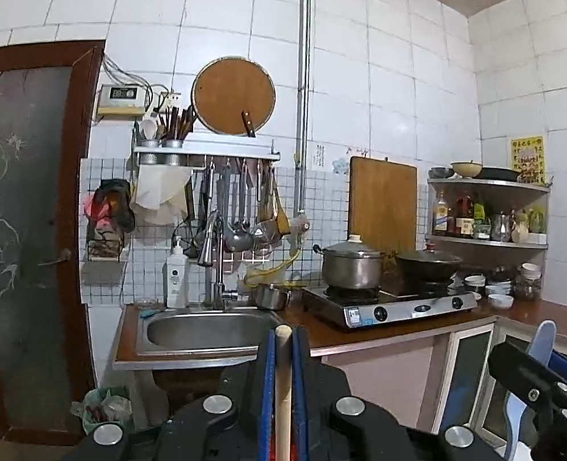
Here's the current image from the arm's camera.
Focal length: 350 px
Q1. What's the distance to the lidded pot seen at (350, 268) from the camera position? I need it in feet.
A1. about 4.1 feet

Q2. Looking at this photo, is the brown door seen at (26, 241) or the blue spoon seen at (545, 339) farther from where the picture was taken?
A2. the brown door

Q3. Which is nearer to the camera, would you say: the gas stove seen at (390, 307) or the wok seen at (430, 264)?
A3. the gas stove

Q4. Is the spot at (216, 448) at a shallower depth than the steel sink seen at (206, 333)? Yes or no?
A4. yes

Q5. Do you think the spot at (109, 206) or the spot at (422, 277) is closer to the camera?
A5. the spot at (109, 206)

